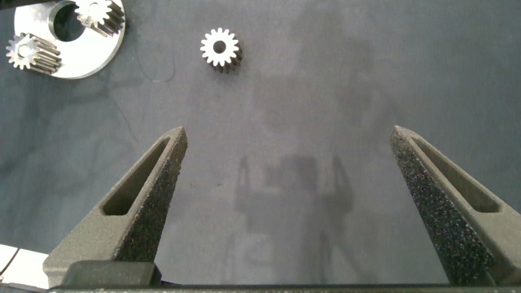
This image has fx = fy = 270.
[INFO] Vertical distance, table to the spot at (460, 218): 21.9 cm
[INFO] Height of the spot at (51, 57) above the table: 1.9 cm
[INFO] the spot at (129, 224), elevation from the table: 23.1 cm
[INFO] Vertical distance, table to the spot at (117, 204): 22.1 cm
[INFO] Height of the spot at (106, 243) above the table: 23.6 cm
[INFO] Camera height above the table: 30.1 cm
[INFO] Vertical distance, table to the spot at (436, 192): 20.8 cm
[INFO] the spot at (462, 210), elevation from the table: 21.9 cm
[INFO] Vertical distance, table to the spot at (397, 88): 0.0 cm
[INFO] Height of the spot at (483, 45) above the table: 0.0 cm
